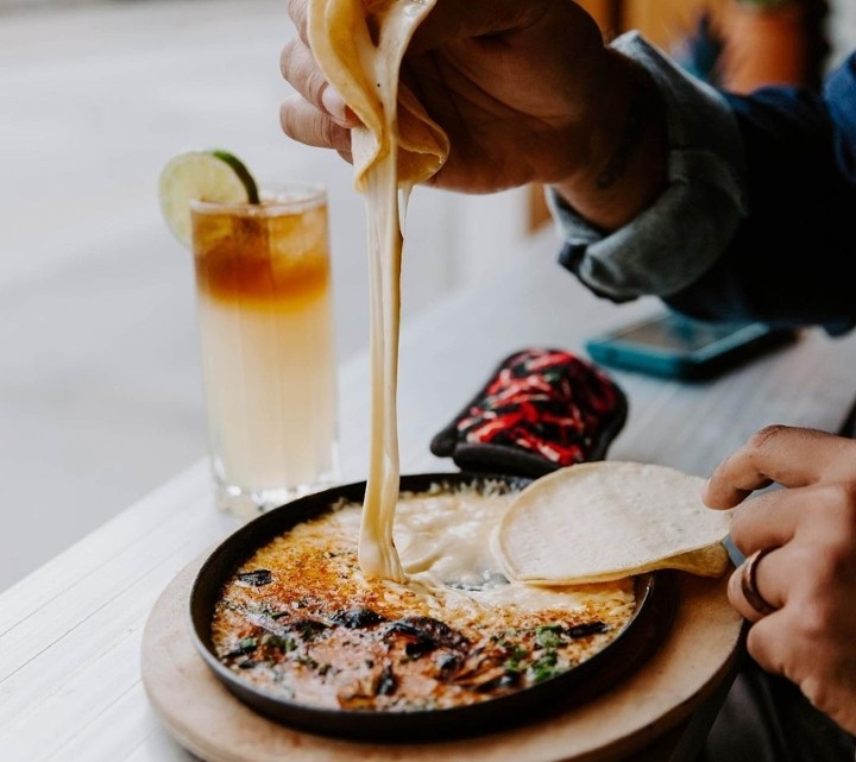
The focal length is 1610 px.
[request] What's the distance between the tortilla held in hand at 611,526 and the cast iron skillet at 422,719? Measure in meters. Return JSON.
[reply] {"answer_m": 0.17}
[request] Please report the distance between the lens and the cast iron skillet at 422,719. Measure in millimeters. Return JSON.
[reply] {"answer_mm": 600}
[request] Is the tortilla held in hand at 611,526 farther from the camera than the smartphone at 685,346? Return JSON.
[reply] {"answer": false}
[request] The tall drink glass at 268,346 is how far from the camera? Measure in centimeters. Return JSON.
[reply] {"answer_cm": 80}
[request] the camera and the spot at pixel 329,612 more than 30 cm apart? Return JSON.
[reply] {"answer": true}
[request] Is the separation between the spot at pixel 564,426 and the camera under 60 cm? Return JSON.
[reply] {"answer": false}
